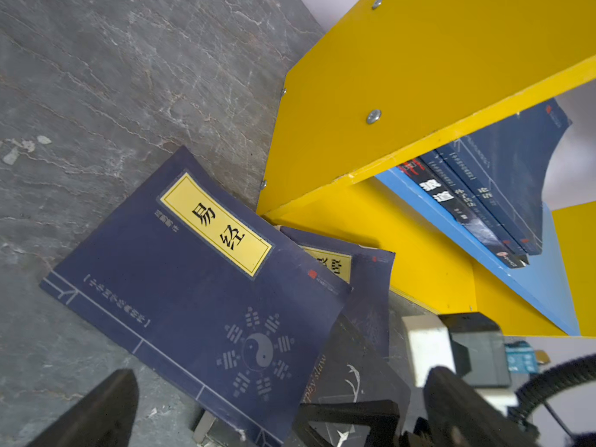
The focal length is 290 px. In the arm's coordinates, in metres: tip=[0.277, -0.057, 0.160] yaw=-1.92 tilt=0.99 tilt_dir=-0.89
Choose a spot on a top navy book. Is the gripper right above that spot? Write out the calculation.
Top navy book: pixel (196, 297)
Where the gripper would land: (148, 360)
Offset right in the image ≈ 0.029 m
Offset up in the image ≈ 0.038 m
Image right, in the arm's axes = (cos(yaw), sin(yaw)) = (cos(-1.92), sin(-1.92)) = (-0.342, -0.940)
Image up, in the arm's axes = (-sin(yaw), cos(yaw)) = (0.940, -0.342)
Move = offset right × image right + offset up × image up = 0.029 × (-0.342, -0.940) + 0.038 × (0.940, -0.342) = (0.026, -0.040) m
New position = tip + move = (0.277, -0.057) + (0.026, -0.040) = (0.303, -0.097) m
Length of the move = √(0.026² + (-0.040)²) = 0.048 m
Lined up (within 0.02 m)? 0.048 ≥ 0.02, so no
